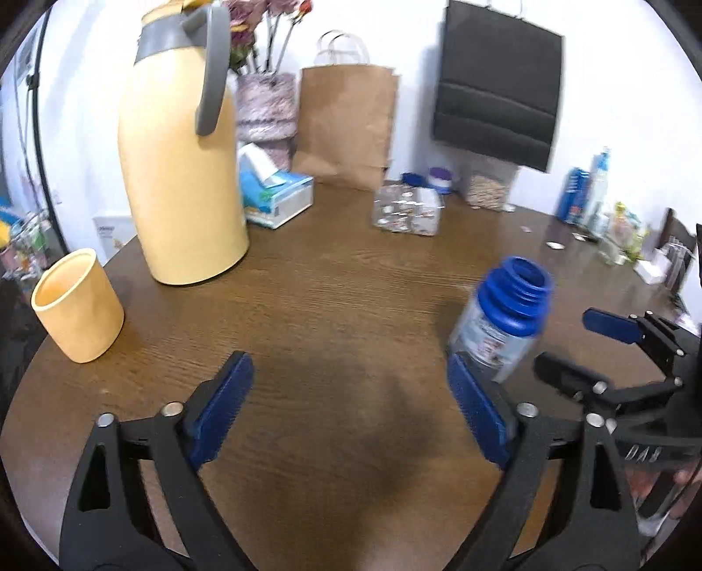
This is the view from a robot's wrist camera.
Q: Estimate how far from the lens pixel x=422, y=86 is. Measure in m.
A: Roughly 0.457 meters from the viewpoint.
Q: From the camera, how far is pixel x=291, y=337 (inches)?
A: It's 8.9 inches away.
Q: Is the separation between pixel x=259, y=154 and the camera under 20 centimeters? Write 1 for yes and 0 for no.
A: 0
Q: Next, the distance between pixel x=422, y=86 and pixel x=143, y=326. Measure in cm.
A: Roughly 64.1 centimeters in a straight line.
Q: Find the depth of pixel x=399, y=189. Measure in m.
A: Depth: 0.358 meters.
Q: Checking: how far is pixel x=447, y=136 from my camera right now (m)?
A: The depth is 0.426 meters.
